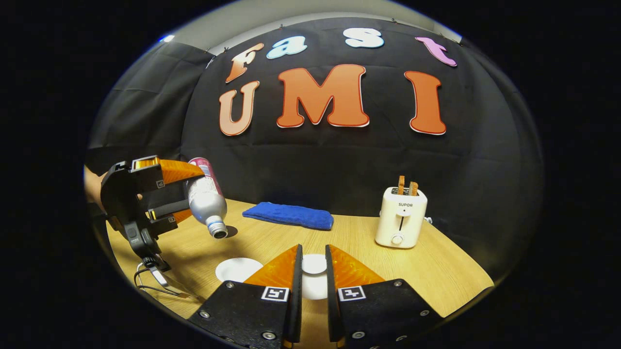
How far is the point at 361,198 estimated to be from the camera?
1.839ft

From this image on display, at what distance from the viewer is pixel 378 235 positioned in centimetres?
35.6

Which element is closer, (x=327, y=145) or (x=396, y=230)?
(x=396, y=230)

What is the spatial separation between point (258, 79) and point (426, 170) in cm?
84.0

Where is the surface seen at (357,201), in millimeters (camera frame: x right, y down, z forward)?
(172, 101, 570)

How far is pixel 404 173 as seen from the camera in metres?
0.472

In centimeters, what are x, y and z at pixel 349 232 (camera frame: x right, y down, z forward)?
(11.7, 19.5, 45.9)

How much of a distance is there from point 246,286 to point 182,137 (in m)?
1.197

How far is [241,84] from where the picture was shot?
1.993 ft

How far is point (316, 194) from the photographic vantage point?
615 millimetres

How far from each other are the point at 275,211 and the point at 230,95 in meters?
0.721

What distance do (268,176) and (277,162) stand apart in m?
0.090

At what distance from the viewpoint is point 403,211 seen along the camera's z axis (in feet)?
0.972

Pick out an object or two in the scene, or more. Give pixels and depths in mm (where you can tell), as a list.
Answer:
- cloth (288, 215): 549 mm
- white toaster (400, 218): 303 mm
- bottle (206, 198)
- desk (369, 242): 381 mm
- white teacup lid (314, 264): 112 mm

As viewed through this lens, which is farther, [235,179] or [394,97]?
[235,179]

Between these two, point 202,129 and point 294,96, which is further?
point 202,129

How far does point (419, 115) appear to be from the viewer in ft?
1.260

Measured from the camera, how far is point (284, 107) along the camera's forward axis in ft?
1.844
